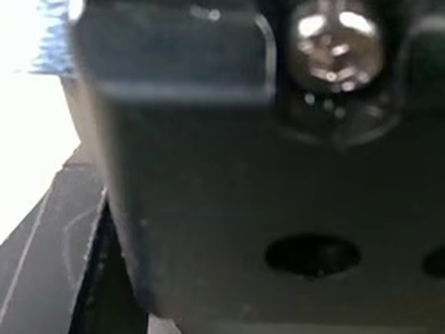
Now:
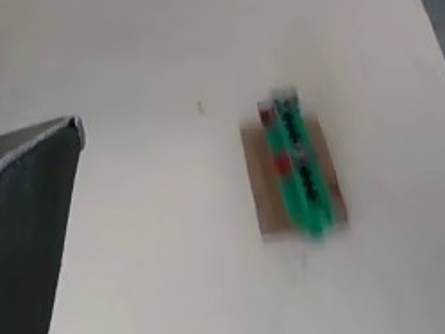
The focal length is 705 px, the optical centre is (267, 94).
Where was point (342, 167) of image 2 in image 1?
out of view
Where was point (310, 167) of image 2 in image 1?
out of view
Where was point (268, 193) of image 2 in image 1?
out of view
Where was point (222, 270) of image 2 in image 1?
out of view
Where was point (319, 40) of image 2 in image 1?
out of view
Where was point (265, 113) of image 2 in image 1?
out of view
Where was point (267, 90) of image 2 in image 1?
out of view
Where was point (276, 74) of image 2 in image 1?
out of view
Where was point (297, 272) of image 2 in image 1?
out of view
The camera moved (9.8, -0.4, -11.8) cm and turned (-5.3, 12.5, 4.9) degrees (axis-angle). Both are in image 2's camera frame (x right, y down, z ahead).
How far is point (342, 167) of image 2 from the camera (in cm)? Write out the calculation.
Match in image 1: out of view, so can't triangulate
Estimated depth ≈ 23.0 cm
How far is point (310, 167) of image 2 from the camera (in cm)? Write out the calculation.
Match in image 1: out of view, so can't triangulate
Estimated depth ≈ 21.5 cm
